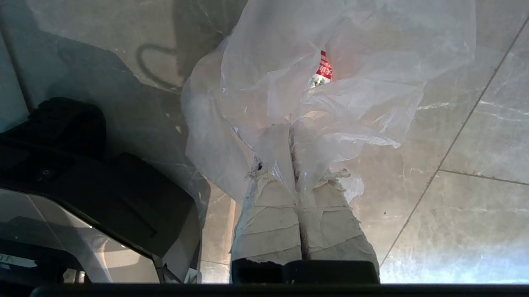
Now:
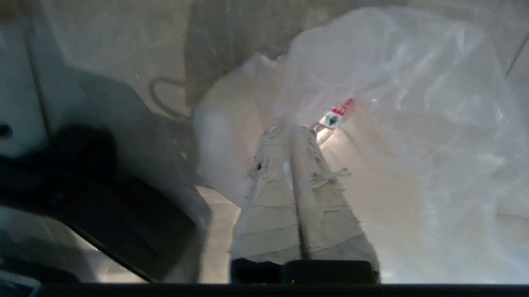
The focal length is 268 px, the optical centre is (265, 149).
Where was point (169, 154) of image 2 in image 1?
[162, 127]
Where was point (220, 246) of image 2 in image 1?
[220, 220]
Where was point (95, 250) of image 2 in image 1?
[89, 227]
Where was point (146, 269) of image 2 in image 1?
[146, 245]
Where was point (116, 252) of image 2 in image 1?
[113, 229]
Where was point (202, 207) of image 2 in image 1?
[199, 182]
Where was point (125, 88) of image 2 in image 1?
[110, 56]
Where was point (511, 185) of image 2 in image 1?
[513, 151]
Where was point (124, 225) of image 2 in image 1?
[119, 201]
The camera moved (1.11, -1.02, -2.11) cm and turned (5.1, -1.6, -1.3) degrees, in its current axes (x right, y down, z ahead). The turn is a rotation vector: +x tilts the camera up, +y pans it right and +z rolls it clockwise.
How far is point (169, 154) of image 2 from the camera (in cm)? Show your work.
In image 1: (162, 127)
Lens distortion: small
Corrected for the turn = (162, 127) rotated by (-5.1, 1.6, 1.3) degrees = (171, 149)
Disparity in y = 149 − 154 = -5 px, too small to triangulate
Depth ≈ 55.4 cm
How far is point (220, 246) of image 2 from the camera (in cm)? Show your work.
In image 1: (220, 220)
Lens distortion: small
Corrected for the turn = (220, 220) rotated by (-5.1, 1.6, 1.3) degrees = (225, 245)
Disparity in x = 225 − 220 = 5 px, too small to triangulate
Depth ≈ 66.0 cm
